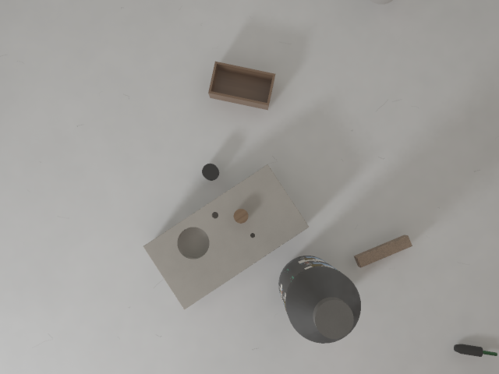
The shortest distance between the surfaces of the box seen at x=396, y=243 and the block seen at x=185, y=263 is 0.064 metres.
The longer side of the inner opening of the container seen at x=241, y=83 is 0.063 metres.
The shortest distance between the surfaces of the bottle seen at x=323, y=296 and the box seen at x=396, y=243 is 0.028 metres.
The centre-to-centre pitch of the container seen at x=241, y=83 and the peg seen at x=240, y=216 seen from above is 0.146 metres.
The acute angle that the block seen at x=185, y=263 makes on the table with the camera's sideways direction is 33°.
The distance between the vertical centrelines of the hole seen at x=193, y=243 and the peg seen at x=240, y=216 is 0.058 metres.
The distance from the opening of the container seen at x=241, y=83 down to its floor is 0.024 metres.
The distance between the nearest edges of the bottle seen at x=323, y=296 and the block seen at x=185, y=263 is 0.024 metres.
